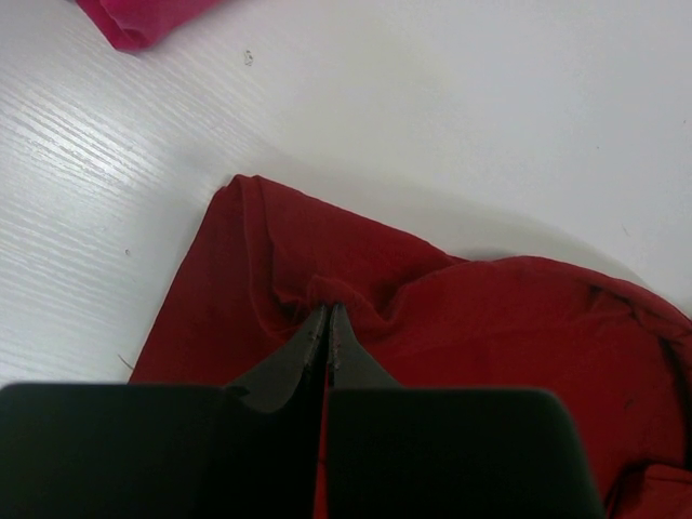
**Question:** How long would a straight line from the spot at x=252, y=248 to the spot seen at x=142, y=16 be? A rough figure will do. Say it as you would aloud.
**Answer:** eleven centimetres

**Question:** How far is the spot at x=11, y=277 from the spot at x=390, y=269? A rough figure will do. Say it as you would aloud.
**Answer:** nineteen centimetres

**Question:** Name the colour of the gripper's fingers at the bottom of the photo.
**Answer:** The gripper's fingers are black.

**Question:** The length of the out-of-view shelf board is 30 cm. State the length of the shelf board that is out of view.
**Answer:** 30 cm

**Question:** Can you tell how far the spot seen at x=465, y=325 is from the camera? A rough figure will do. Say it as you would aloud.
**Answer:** twenty-eight centimetres

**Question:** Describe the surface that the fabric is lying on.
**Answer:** The fabric is lying on a smooth, white surface.

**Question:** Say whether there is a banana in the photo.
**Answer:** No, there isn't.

